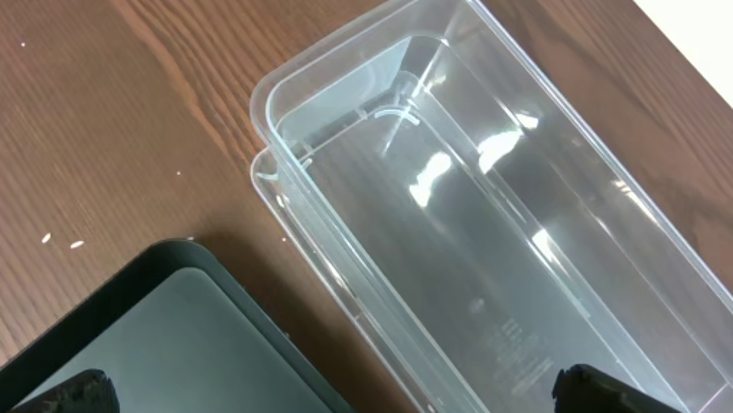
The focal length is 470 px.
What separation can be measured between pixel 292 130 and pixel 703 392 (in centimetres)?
32.5

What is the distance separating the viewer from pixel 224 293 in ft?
0.915

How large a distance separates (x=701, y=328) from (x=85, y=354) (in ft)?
1.335

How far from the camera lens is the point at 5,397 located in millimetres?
231

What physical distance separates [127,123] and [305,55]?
0.150 metres

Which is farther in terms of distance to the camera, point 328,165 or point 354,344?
point 328,165

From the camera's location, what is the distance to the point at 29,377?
0.779 ft

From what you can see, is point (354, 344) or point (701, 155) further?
point (701, 155)

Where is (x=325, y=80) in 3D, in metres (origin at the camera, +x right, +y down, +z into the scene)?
(-0.022, -0.066, 0.247)

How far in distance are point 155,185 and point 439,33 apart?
0.731ft

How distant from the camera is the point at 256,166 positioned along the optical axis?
306 millimetres

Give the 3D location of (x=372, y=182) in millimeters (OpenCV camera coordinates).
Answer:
(4, -16, 320)

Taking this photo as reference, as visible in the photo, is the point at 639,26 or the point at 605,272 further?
the point at 639,26

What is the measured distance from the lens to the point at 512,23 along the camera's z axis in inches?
15.19

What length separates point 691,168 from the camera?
38.2 cm

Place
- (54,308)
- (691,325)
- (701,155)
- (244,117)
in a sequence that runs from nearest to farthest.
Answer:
1. (54,308)
2. (244,117)
3. (691,325)
4. (701,155)

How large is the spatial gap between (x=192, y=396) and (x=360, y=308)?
0.111 meters

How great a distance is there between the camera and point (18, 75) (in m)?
0.293

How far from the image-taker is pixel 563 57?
1.269 feet

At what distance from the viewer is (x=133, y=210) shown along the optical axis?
0.931 feet

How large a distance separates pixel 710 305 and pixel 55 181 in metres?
0.455

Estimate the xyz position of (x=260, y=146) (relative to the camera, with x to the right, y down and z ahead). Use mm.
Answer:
(-72, -40, 313)

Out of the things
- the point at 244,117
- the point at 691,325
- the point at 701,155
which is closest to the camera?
the point at 244,117
